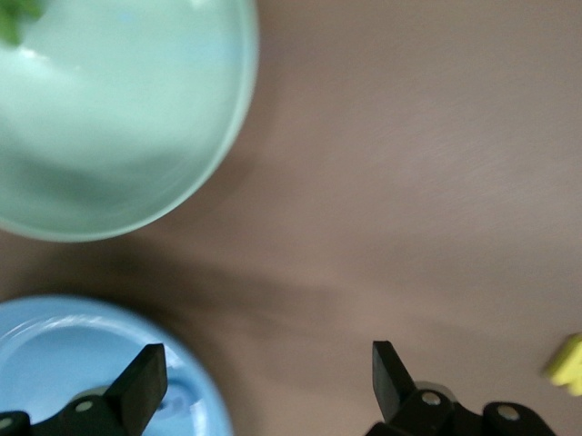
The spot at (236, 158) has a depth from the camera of 0.21 m.
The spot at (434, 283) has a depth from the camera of 0.22 m.
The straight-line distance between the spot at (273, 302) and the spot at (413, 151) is 0.13 m.
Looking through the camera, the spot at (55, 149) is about 0.21 m away.
